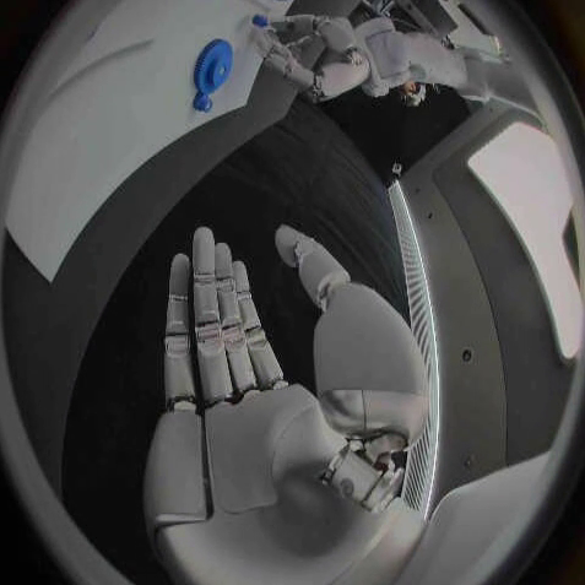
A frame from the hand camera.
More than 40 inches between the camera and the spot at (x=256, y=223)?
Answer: No.
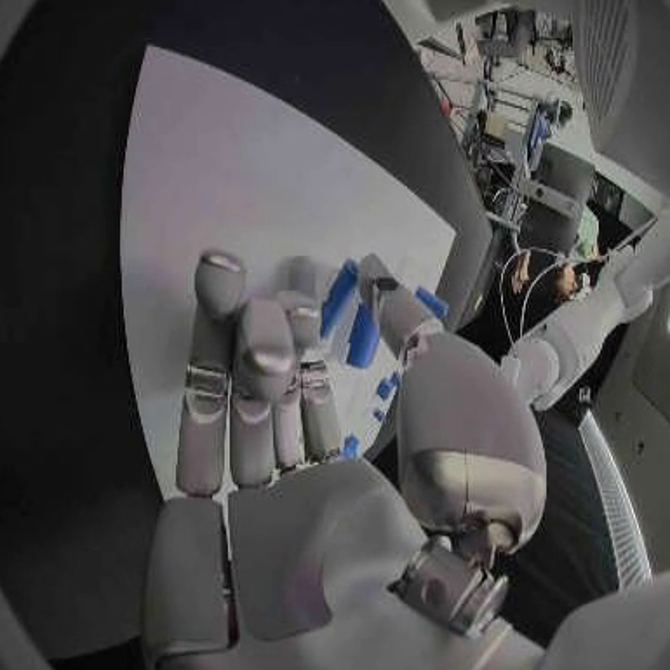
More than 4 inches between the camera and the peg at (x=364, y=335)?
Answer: Yes.
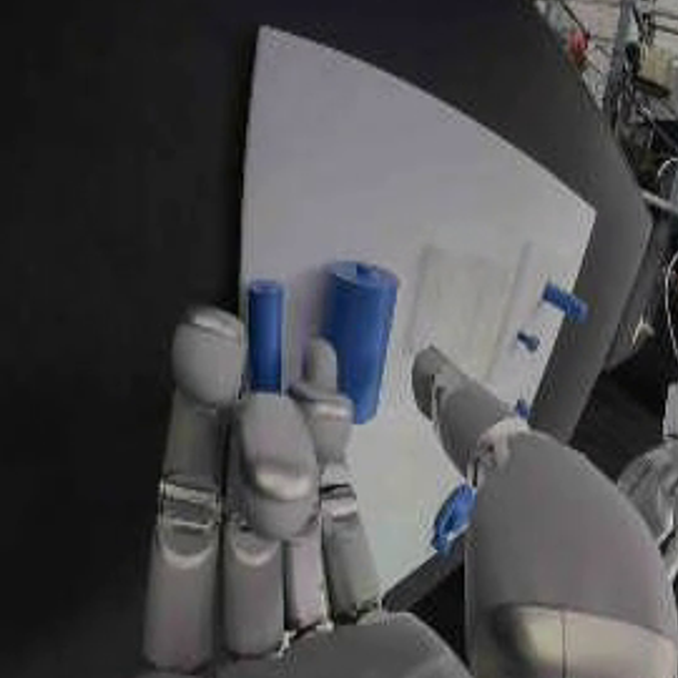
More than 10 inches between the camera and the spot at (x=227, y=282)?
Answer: No.
